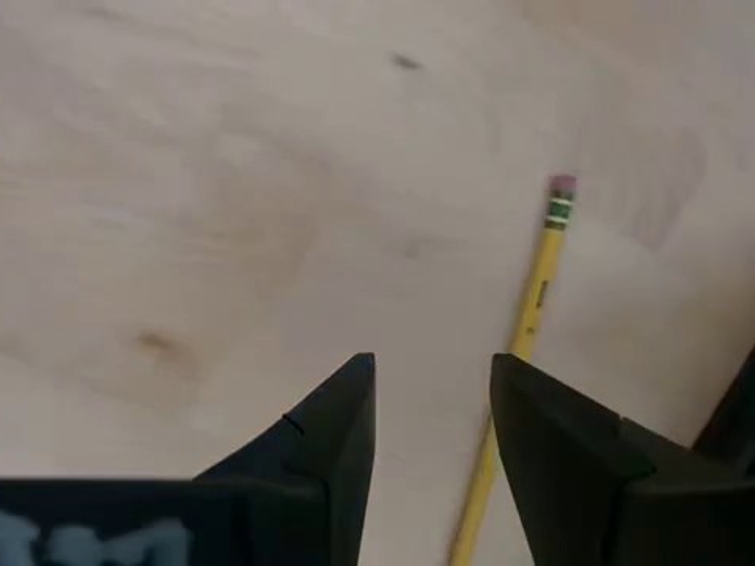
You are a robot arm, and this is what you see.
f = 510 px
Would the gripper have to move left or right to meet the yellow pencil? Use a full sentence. From the hand's current position, the yellow pencil is to the right.
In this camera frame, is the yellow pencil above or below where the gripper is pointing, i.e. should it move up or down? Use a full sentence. To point straight at the yellow pencil, the robot's hand shifts in its camera picture up.
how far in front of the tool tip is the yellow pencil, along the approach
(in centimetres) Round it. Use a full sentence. Projected onto the approach axis, the distance from the fingertips to the yellow pencil comes to 10cm.
